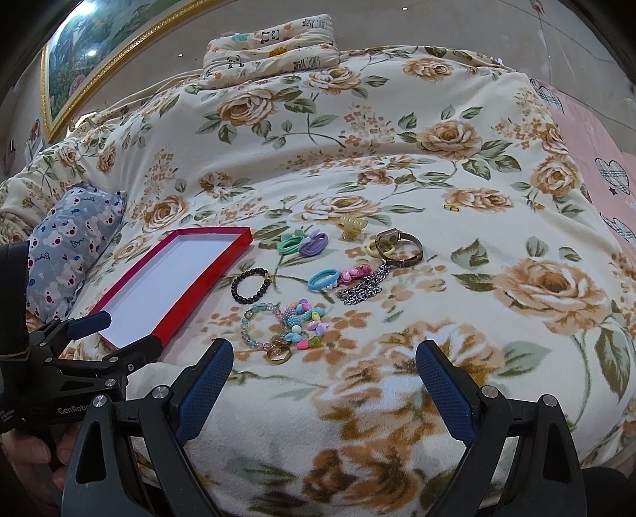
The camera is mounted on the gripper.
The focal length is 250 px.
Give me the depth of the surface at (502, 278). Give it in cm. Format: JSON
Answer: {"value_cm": 23.3}
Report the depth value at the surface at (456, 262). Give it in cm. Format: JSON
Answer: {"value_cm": 27.5}
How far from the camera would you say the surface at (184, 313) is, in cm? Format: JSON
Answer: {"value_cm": 28.0}
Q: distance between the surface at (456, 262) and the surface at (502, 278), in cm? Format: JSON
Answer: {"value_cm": 6.5}
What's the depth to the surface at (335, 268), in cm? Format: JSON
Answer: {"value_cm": 32.0}
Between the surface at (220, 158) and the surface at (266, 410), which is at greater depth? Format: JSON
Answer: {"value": "surface at (220, 158)"}
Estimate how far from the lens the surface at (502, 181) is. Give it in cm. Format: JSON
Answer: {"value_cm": 45.8}
